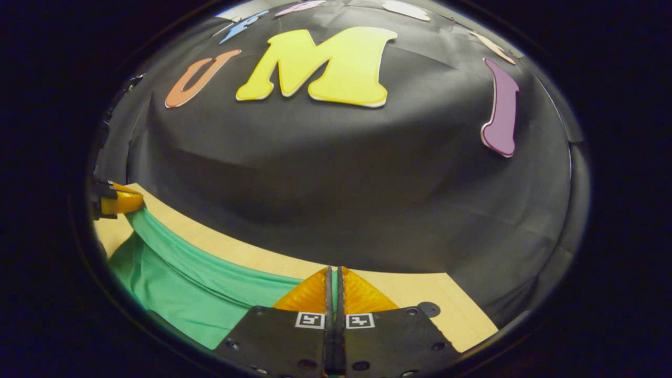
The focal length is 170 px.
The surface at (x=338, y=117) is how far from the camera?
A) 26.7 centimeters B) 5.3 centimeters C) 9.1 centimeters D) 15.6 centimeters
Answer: A
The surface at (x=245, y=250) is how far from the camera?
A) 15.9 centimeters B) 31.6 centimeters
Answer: B
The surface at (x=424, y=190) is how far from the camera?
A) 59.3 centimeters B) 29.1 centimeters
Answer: B
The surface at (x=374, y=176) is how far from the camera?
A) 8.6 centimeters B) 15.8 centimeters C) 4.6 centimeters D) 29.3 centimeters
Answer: D
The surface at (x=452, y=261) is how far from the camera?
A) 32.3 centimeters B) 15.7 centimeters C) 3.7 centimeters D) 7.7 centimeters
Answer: A
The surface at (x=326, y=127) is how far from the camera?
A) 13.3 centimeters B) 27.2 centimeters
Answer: B
